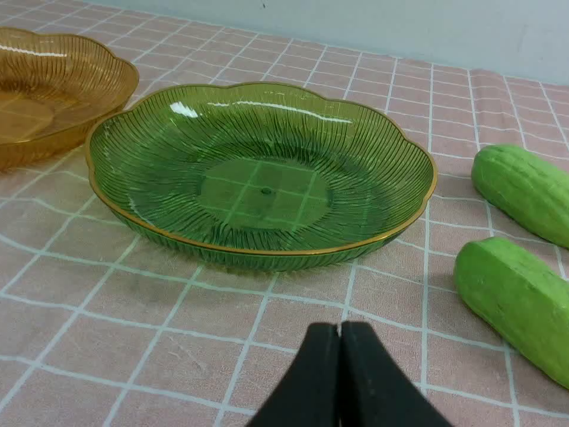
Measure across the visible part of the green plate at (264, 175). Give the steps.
Actual span ~ 23.9 cm
Edges: (89, 176), (436, 176)
Apparent span = 436 - 89 = 347 px
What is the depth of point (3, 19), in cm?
66.1
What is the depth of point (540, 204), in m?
0.402
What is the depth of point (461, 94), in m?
0.655
